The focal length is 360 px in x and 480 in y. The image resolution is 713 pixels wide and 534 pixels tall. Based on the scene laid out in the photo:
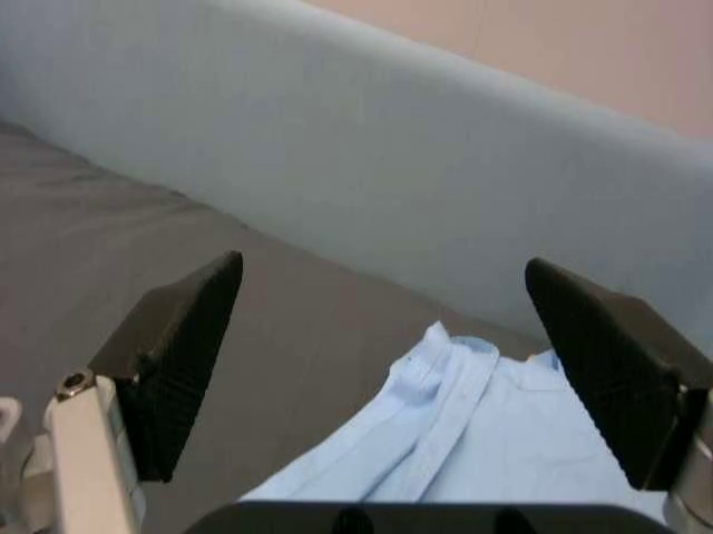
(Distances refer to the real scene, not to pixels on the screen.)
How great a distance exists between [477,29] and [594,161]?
31.0cm

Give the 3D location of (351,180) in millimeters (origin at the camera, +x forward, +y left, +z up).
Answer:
(764, 3, 140)

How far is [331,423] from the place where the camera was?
43.9cm

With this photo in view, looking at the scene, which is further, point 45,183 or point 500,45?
point 500,45

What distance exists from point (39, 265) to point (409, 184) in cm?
61.3

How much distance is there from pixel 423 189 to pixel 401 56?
19.9 centimetres

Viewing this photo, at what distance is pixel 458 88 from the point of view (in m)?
0.693

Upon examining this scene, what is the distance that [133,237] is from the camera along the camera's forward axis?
0.604 m

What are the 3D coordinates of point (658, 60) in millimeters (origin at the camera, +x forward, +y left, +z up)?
(717, -608, 312)

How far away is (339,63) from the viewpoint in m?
0.715

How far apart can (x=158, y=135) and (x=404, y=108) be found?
0.548 metres

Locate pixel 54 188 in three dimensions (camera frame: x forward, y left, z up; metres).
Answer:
(0.650, 0.538, 0.109)

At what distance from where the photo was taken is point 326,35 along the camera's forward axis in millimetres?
713

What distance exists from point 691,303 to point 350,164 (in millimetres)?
712

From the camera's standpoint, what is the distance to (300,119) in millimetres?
751

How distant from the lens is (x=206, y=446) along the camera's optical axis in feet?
1.245

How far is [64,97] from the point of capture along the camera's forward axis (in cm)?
83.3

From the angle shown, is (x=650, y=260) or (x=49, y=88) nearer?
(x=650, y=260)

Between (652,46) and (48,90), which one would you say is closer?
(652,46)

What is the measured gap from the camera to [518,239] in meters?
0.739

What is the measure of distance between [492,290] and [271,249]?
0.468 meters
